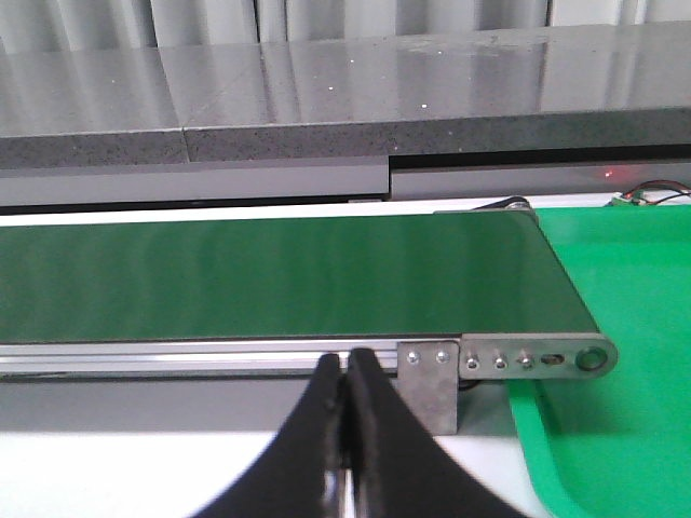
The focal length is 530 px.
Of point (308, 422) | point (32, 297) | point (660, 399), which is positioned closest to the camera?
point (308, 422)

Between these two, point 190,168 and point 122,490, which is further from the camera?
point 190,168

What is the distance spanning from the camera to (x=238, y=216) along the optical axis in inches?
23.65

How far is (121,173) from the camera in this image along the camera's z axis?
60.5 cm

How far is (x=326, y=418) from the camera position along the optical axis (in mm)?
85

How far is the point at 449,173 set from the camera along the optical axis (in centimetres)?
59.9

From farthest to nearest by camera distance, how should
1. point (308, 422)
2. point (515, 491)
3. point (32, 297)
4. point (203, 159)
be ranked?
point (203, 159), point (32, 297), point (515, 491), point (308, 422)

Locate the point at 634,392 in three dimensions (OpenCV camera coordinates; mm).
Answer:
(182, 91, 333)

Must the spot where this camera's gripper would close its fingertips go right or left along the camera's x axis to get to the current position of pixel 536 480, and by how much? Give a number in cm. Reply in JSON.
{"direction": "right", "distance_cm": 9.0}

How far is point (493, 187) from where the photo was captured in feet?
1.983

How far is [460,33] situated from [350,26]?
8.91 inches

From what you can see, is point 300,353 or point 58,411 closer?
point 300,353

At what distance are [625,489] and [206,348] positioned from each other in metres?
0.234

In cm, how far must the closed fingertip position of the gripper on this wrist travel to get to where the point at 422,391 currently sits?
19.7

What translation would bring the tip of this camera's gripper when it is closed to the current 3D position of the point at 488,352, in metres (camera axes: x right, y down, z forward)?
(0.075, 0.025, 0.169)

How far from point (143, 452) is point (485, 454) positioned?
0.660ft

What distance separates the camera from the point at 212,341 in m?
0.300

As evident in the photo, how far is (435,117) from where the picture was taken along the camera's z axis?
55.7 cm

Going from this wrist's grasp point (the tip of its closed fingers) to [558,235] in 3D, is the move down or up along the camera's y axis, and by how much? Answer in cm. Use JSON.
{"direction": "up", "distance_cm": 4.2}

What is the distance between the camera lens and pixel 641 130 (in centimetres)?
54.7

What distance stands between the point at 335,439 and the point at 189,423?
28.9 cm

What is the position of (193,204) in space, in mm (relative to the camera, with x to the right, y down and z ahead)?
(-175, -50, 628)

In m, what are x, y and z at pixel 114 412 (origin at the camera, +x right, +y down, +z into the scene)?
(-0.148, 0.109, 0.350)

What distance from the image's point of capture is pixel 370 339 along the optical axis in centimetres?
29.3

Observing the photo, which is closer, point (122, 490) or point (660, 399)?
point (122, 490)

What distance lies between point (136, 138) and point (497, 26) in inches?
31.26

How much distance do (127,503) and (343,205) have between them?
386 millimetres
